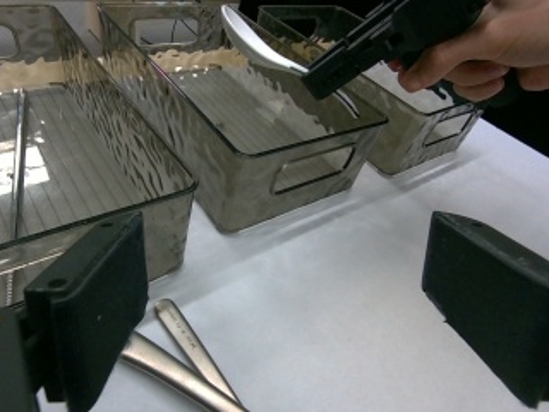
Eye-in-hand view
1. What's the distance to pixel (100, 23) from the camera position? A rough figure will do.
About 360 mm.
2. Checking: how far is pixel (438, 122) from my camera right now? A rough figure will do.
About 369 mm.
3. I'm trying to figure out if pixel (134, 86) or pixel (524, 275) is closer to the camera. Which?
Pixel (524, 275).
